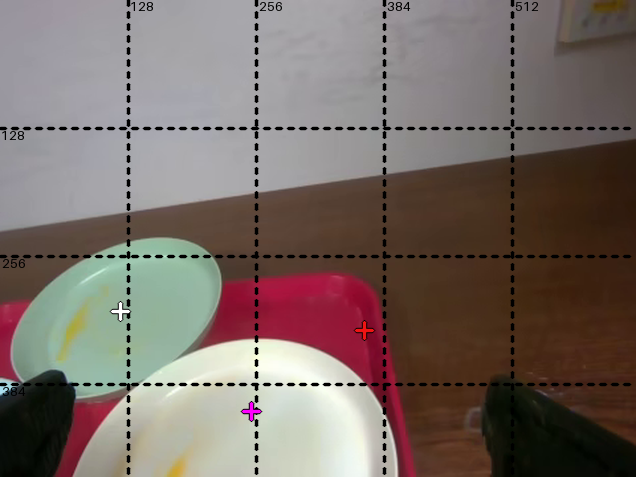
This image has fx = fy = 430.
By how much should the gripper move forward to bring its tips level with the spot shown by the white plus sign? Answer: About 265mm.
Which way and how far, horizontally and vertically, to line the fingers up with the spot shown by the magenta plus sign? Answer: 17mm left; 157mm down.
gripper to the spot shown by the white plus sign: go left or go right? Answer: Left.
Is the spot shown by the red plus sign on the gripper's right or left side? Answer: Right.
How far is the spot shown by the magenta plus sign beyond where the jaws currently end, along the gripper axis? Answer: About 143mm.
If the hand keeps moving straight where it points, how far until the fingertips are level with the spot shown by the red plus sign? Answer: About 212mm.
